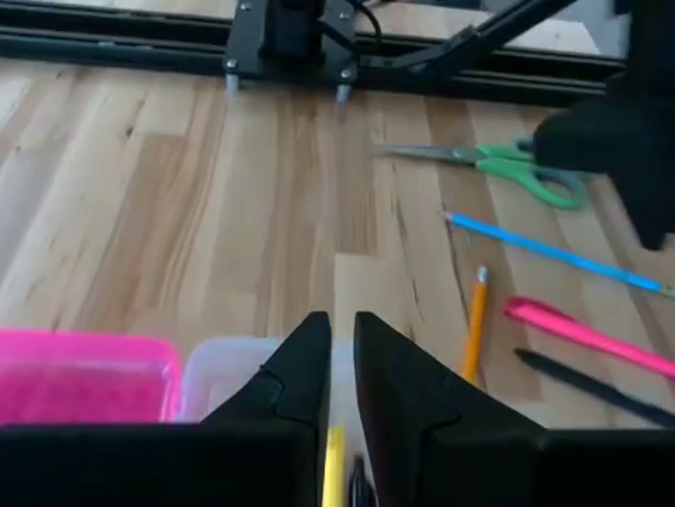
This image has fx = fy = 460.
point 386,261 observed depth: 35 centimeters.
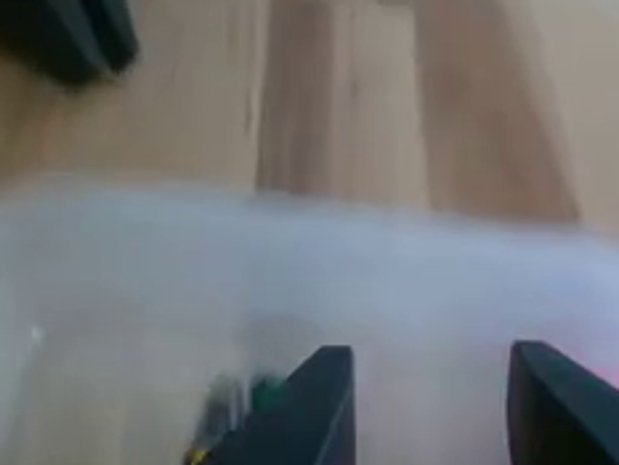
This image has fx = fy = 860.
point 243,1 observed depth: 24 centimeters.
